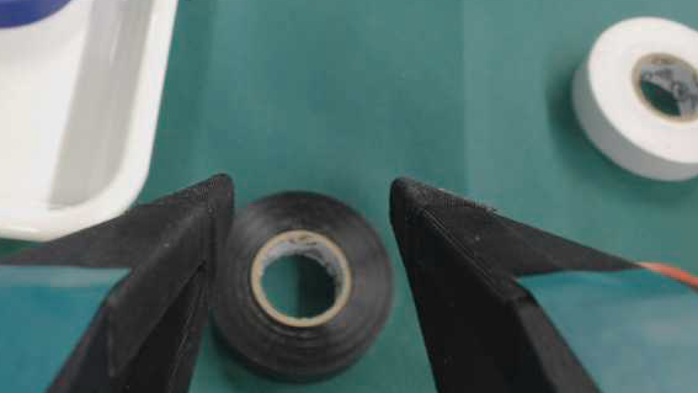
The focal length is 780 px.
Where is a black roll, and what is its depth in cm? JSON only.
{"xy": [291, 223], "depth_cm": 29.3}
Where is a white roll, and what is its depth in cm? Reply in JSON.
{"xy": [646, 54], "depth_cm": 35.3}
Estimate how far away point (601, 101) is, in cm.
33.8
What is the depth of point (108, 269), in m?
0.106
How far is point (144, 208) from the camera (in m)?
0.138
